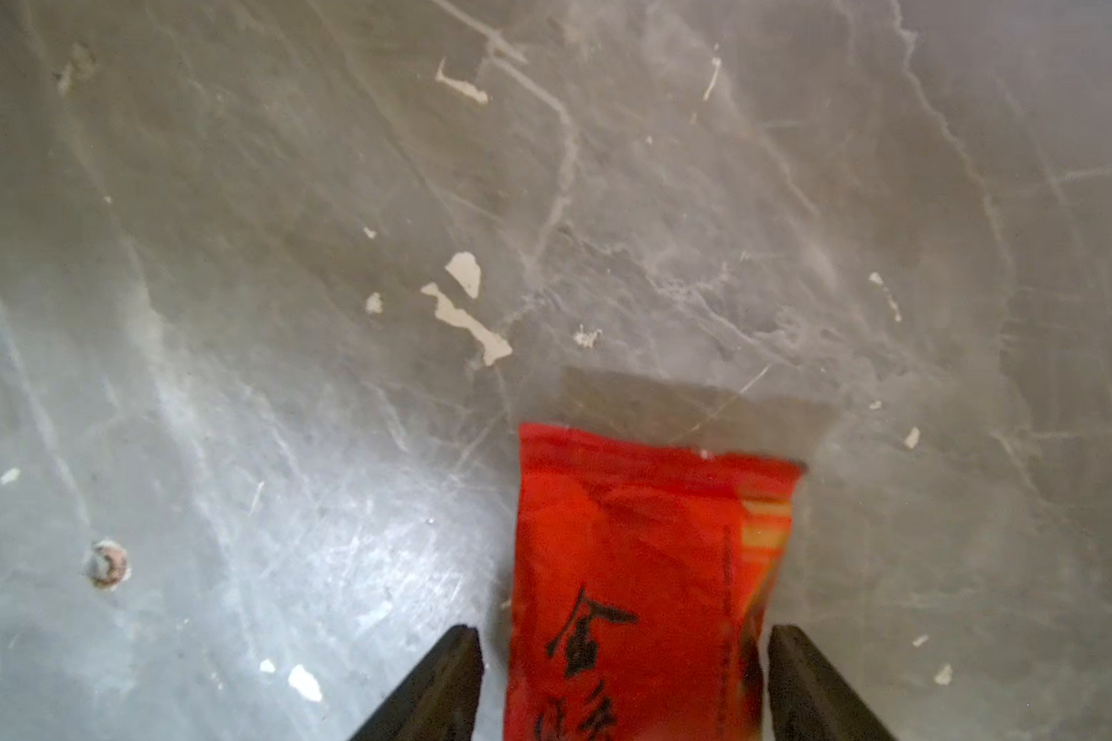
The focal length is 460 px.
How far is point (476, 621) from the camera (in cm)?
10.6
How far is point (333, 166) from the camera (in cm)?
10.4
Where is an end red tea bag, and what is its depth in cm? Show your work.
Pixel: (651, 530)
Edges: (512, 608), (761, 622)
Size in the image = √((761 - 512)² + (622 - 608)²) = 249 px
Actual size ≈ 4.9 cm
Depth = focal length × actual size / size in the image = 460 × 4.9 / 249 = 9.1 cm
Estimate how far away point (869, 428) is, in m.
0.11
